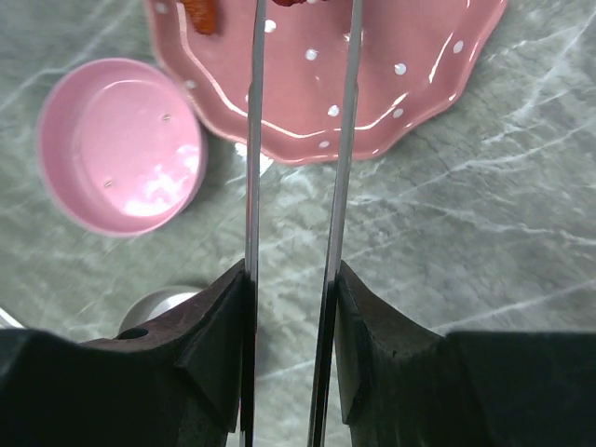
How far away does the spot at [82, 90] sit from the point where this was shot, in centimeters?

The spot at [82, 90] sits about 24.1 cm away.

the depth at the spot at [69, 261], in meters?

Roughly 0.309 m.

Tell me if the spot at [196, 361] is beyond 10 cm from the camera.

No.

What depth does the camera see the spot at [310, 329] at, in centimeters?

That's 28.7 cm.

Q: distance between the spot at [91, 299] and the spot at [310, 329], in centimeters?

Around 19.4 cm, point to point.

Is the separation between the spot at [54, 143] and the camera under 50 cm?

Yes.

